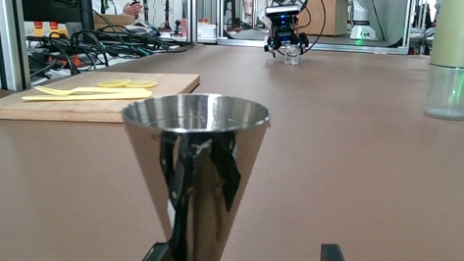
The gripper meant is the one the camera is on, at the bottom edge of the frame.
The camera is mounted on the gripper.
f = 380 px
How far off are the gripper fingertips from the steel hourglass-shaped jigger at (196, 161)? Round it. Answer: The steel hourglass-shaped jigger at (196, 161) is 9 centimetres away.
